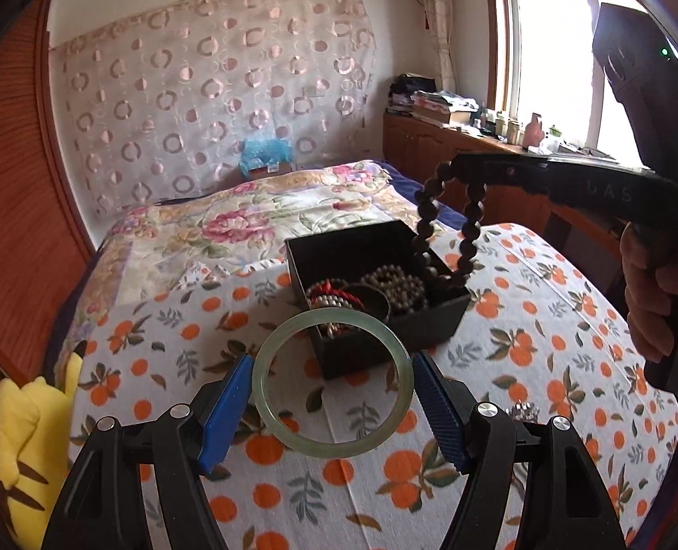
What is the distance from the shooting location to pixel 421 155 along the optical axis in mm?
1792

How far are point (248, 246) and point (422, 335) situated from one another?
76.4 cm

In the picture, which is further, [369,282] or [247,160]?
[247,160]

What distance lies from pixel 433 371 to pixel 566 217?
136.1cm

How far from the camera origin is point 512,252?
1.150 feet

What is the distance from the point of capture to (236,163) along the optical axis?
180.9cm

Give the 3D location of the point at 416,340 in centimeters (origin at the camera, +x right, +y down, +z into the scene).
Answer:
(6.3, 5.3, 21.5)

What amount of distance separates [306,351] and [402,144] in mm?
2085

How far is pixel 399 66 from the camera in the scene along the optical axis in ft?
5.742

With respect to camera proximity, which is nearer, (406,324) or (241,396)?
(241,396)

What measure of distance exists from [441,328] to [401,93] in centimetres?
217.7

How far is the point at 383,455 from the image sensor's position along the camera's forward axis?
163 mm

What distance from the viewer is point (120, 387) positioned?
0.188 m

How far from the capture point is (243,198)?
3.851 ft

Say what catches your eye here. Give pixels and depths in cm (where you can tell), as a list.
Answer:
- orange-print cloth (560,320): 24.9 cm
- yellow plush toy (20,437)
- pale green jade bangle (263,383)
- black jewelry box (429,325): 20.7 cm
- silver hair comb (524,413): 16.5 cm

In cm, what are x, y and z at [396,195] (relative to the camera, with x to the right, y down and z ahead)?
(25.5, -35.3, 118.3)

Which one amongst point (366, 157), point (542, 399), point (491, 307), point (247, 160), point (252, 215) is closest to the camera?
point (542, 399)

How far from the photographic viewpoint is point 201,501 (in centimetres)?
3.9
